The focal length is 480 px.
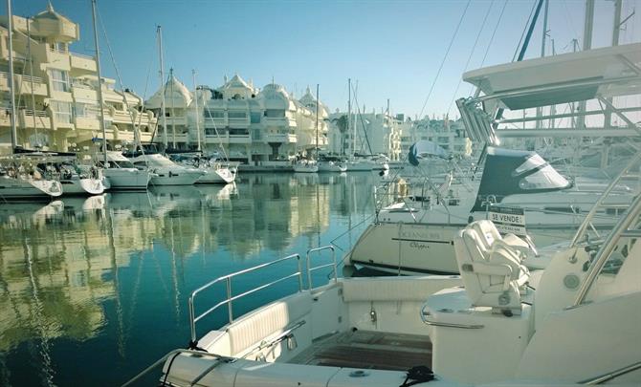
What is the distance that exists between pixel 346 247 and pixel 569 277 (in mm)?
13772

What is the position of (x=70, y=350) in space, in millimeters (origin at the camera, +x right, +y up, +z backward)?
(-4462, -2799, -8516)

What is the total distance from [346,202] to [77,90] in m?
33.8

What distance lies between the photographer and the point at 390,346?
6.08 metres

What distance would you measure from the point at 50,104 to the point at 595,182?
48.1 meters

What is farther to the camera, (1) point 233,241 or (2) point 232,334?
(1) point 233,241

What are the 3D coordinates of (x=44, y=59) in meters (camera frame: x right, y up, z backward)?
(-27.17, 13.19, -47.00)

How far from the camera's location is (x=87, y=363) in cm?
796

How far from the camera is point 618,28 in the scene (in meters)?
16.0

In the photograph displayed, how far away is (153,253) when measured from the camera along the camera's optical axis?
16906 mm

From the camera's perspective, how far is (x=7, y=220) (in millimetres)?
26641

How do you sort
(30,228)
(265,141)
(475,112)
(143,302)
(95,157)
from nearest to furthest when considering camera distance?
1. (475,112)
2. (143,302)
3. (30,228)
4. (95,157)
5. (265,141)

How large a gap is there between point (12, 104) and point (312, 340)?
41.1 m

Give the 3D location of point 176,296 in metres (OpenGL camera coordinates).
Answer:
(-3.55, -2.55, -11.77)

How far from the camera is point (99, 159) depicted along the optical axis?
49.1 m

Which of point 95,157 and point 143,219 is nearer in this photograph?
point 143,219

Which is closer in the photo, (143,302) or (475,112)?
(475,112)

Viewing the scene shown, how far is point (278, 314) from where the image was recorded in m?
5.63

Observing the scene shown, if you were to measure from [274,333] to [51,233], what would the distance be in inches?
786

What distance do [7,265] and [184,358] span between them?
575 inches

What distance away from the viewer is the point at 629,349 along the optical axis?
310 cm

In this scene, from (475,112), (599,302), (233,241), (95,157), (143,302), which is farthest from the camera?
(95,157)

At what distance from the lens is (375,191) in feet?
44.0
